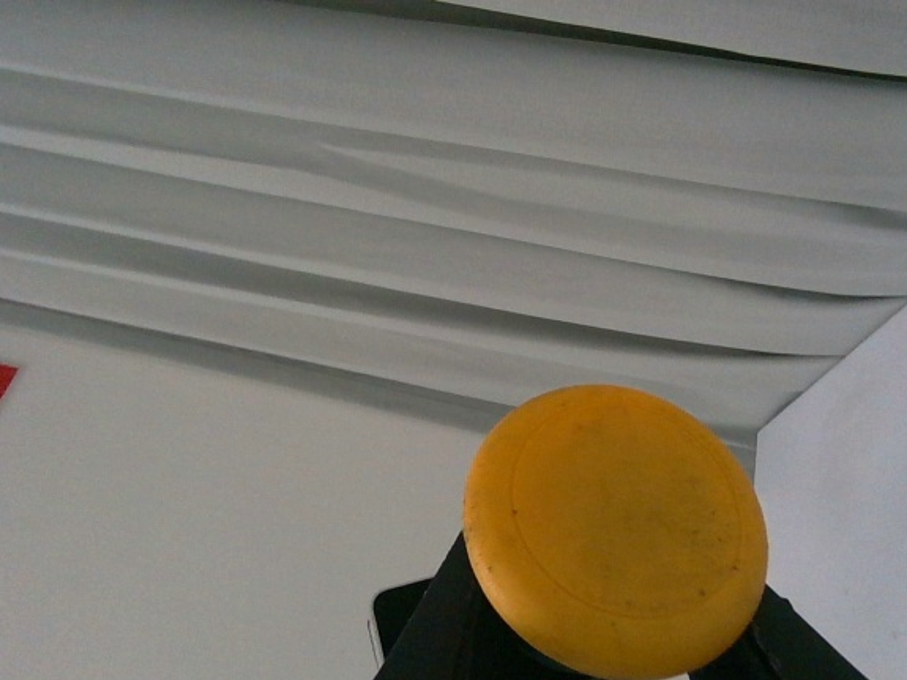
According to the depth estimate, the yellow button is 7.1 cm from the camera.
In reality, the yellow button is 3.6 cm wide.
